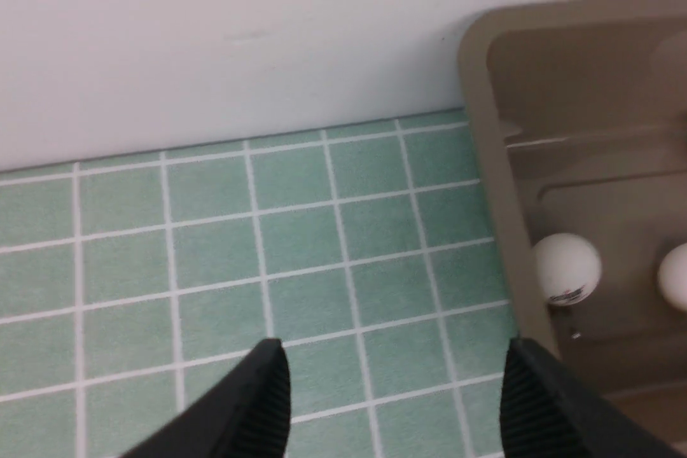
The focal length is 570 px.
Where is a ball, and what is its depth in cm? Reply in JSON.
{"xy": [569, 259], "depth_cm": 32.4}
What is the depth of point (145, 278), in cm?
32.1
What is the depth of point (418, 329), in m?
0.33
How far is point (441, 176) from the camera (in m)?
0.37
